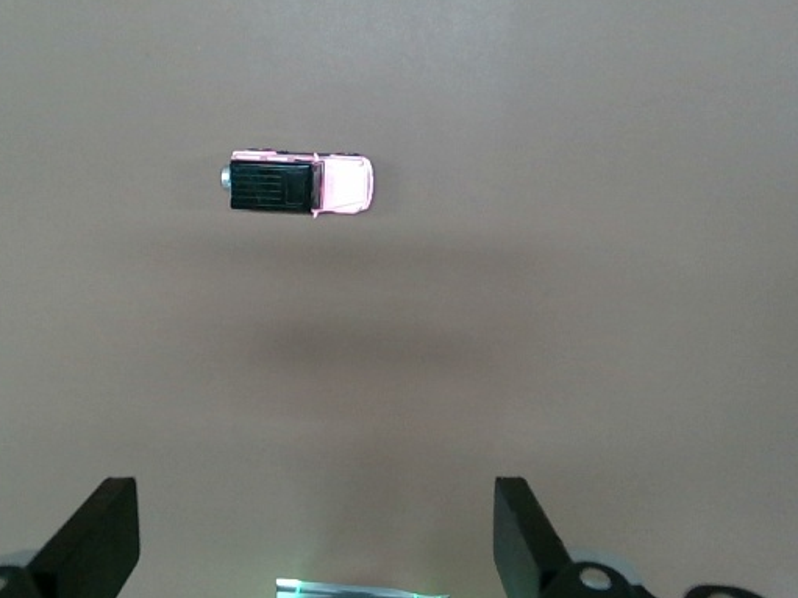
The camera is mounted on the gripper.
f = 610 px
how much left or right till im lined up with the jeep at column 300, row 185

Left 0.038 metres.

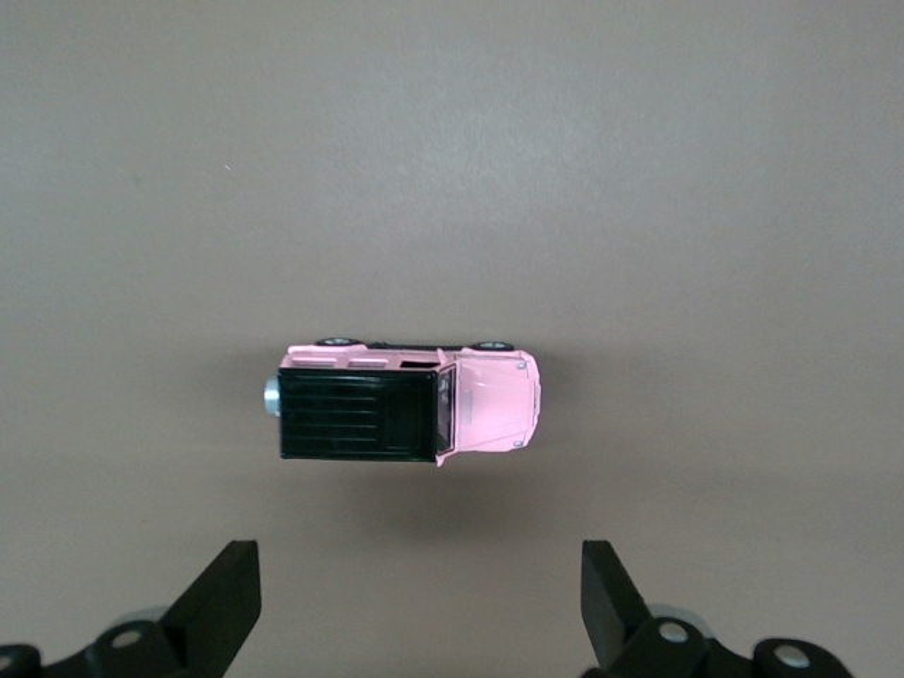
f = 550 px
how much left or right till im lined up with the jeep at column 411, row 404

Left 0.010 metres.

